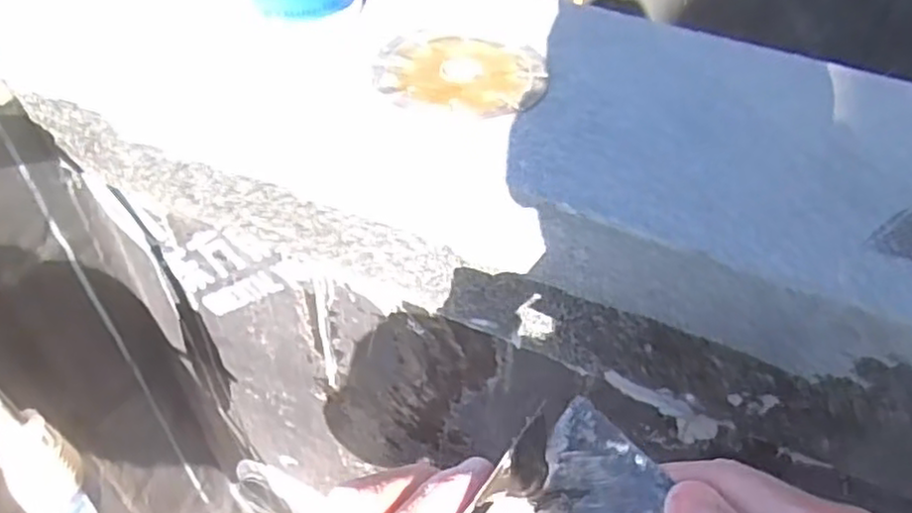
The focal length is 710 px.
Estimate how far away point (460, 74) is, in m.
0.433
